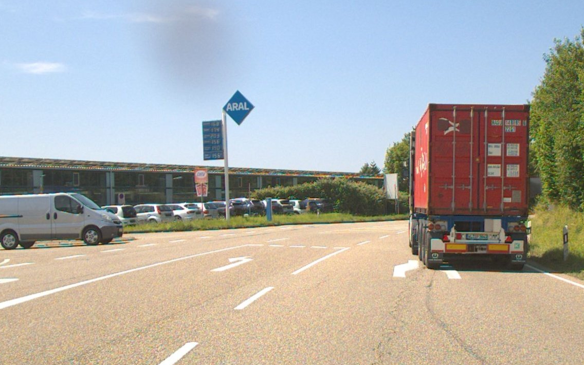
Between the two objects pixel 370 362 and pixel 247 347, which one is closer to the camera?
pixel 370 362

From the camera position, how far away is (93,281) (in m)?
16.0

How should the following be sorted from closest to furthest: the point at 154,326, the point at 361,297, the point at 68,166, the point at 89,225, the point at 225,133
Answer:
the point at 154,326 → the point at 361,297 → the point at 89,225 → the point at 225,133 → the point at 68,166

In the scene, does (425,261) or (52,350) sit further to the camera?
(425,261)

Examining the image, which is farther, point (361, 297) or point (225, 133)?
point (225, 133)

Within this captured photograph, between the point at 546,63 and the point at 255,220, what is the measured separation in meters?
20.3

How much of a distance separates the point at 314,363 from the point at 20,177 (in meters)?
58.1

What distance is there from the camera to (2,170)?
5901 cm

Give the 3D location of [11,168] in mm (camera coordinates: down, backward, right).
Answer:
(-909, -59712, -19712)

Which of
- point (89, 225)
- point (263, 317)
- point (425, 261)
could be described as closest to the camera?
point (263, 317)

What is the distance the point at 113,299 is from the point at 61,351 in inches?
183

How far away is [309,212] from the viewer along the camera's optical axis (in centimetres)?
6250

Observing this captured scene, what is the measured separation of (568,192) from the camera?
3997cm

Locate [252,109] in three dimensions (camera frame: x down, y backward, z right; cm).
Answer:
(-430, -5141, -242)

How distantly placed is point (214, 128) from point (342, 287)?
37062 millimetres

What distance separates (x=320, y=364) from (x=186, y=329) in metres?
2.61

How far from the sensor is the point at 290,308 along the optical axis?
12.3 metres

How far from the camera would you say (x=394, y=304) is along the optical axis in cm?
1307

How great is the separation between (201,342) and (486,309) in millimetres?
5180

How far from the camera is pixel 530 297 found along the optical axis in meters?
14.2

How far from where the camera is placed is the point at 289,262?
21.9 m

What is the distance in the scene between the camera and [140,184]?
252ft

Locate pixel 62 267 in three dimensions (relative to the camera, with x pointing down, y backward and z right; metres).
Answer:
(1.94, -20.16, -5.47)
